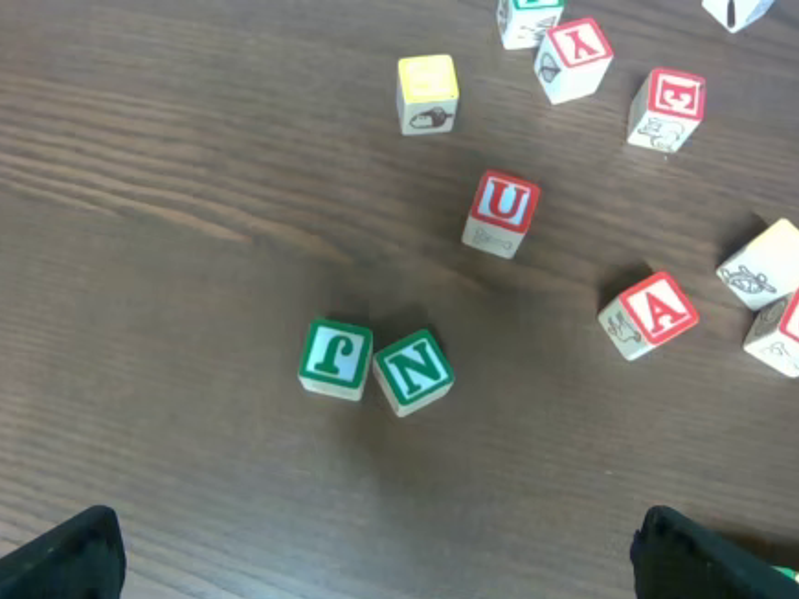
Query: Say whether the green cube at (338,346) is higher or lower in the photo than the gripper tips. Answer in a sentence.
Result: In the photo, the green cube at (338,346) appears higher than the gripper tips.
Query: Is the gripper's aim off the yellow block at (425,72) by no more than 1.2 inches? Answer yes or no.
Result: no
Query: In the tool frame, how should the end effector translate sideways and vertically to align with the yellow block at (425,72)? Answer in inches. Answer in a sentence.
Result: To center the yellow block at (425,72) on the tool axis, the gripper moves 1.1 inches to the right and 2.2 inches up.
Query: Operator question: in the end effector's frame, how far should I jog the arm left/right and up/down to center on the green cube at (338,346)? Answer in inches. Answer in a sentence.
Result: The in-plane displacement from the gripper axis to the green cube at (338,346) amounts to 0.6 inches to the left and 2.3 inches down.
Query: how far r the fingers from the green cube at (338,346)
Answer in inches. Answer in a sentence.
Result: Distance from the claw tips to the green cube at (338,346) is estimated at 7.4 inches.
